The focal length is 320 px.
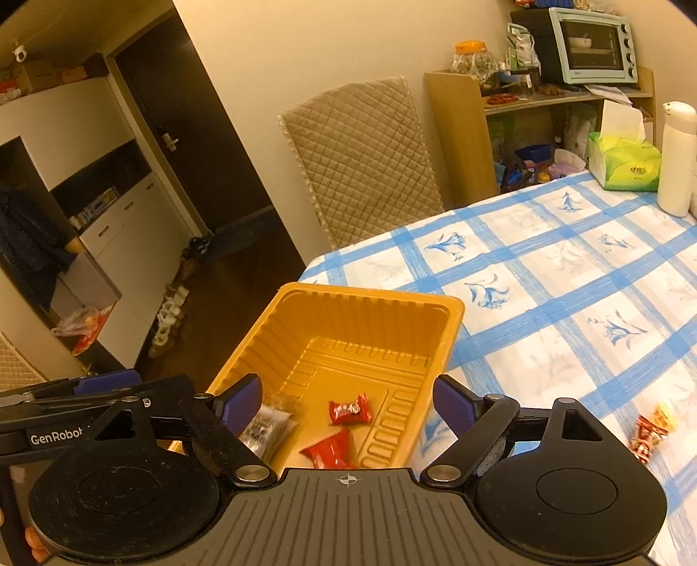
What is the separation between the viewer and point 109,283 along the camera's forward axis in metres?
1.651

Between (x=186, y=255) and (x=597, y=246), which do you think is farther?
(x=186, y=255)

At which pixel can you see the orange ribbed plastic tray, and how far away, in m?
(453, 314), 0.274 m

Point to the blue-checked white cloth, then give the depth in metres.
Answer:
(566, 278), 0.328 metres

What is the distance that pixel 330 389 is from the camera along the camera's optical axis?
0.338m

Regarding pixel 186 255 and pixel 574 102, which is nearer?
pixel 574 102

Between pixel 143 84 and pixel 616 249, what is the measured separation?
10.792 ft

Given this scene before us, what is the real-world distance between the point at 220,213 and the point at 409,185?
7.819 feet

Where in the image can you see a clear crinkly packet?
(267, 428)

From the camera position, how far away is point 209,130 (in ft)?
7.783

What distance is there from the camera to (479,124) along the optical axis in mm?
793

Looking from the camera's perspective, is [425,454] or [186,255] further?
[186,255]

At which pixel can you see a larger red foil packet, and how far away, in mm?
[329, 449], 256 mm

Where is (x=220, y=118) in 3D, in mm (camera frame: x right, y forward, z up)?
(-1083, 2307, 1554)

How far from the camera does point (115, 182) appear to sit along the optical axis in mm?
2027

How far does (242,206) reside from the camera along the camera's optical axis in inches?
113.06

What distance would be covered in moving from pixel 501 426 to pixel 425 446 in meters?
0.210

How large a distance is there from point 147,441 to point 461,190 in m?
1.316

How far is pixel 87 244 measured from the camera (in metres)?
1.500

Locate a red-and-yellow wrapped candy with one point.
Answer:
[652,429]

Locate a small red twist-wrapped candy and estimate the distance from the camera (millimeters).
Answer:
(349, 408), 291 millimeters

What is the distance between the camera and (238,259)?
2400 millimetres

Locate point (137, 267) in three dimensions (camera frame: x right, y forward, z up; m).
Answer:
(-1.486, 1.949, 0.235)
